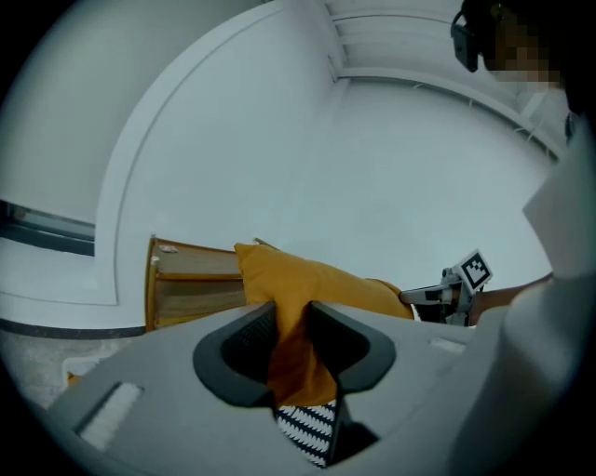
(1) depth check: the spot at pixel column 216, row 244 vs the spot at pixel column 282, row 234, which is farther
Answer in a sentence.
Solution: Looking at the spot at pixel column 216, row 244 and the spot at pixel column 282, row 234, the one further back is the spot at pixel column 282, row 234.
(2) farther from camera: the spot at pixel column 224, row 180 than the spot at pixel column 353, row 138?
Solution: no
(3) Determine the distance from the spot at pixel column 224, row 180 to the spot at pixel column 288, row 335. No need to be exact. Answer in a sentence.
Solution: The actual distance between the spot at pixel column 224, row 180 and the spot at pixel column 288, row 335 is close to 815 millimetres.
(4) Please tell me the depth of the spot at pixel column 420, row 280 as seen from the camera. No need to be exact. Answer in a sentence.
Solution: The spot at pixel column 420, row 280 has a depth from the camera of 659 millimetres.
